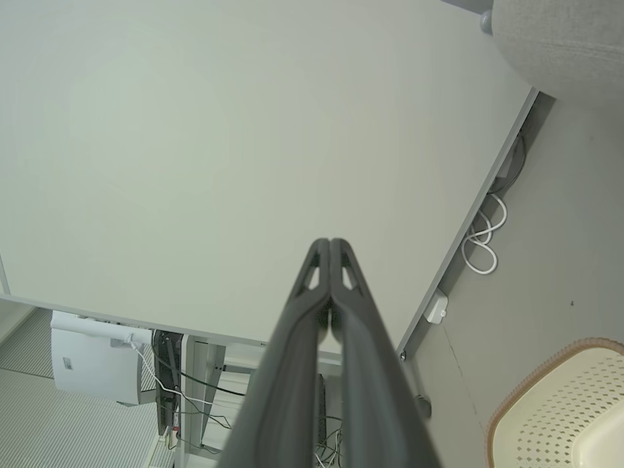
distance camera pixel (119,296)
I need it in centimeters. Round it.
90 cm

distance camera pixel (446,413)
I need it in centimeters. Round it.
81 cm

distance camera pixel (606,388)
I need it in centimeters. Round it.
38 cm

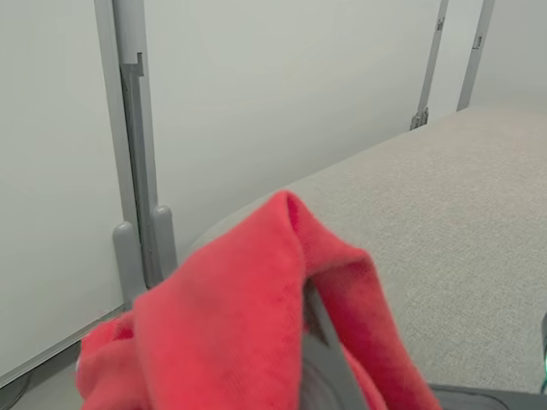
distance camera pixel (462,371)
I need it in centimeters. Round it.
37 cm

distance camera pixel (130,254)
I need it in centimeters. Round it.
80 cm

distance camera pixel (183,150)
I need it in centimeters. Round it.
82 cm

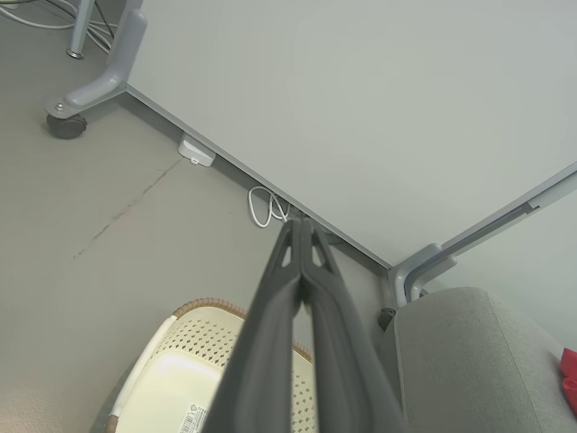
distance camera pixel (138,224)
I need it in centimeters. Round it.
60 cm

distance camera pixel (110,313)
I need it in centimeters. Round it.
48 cm

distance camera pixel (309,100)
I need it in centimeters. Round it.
65 cm

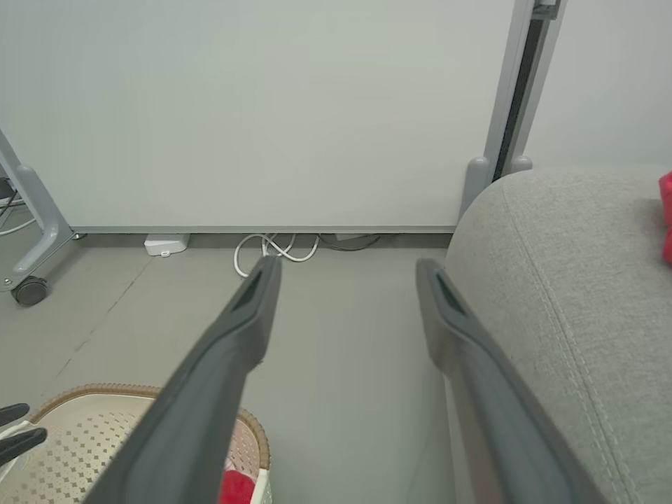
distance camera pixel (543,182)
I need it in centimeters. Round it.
34 cm

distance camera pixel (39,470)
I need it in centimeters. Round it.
39 cm

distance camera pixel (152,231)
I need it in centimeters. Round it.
81 cm

